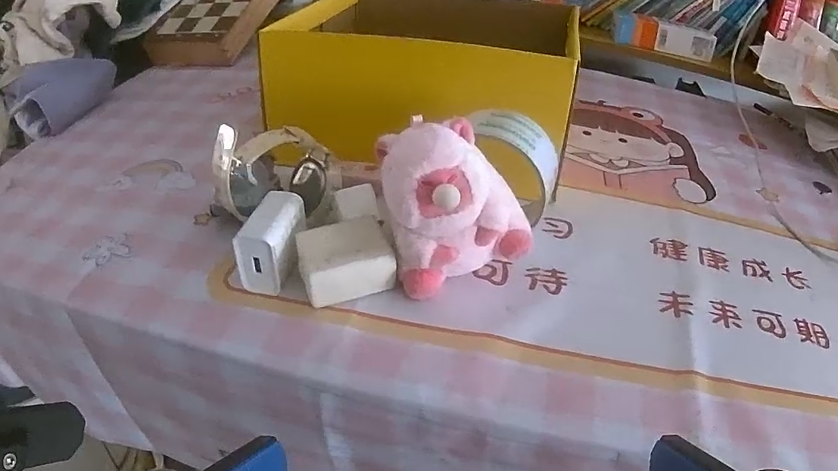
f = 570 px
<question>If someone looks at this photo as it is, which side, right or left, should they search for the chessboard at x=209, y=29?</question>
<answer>left</answer>
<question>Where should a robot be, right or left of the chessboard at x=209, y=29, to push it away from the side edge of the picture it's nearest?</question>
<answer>left</answer>
